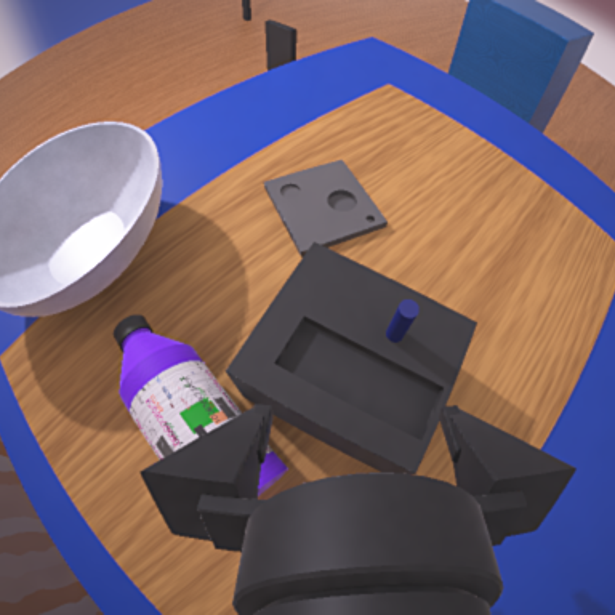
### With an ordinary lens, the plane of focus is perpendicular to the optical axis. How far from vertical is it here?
64°.

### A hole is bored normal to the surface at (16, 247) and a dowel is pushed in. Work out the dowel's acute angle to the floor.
48°.

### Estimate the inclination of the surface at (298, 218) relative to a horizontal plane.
0°.

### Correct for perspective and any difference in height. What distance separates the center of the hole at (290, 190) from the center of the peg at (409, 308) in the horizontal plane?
7.7 inches.

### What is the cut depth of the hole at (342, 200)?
0.3 inches.

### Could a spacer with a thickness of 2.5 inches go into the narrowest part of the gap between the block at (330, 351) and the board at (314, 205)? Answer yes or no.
No.

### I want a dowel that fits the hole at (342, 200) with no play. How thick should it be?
1.2 inches.

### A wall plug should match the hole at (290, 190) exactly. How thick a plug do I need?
0.8 inches.

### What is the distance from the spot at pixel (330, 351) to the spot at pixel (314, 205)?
7.0 inches.

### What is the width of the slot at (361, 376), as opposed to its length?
1.4 inches.

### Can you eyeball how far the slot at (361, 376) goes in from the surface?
0.3 inches.

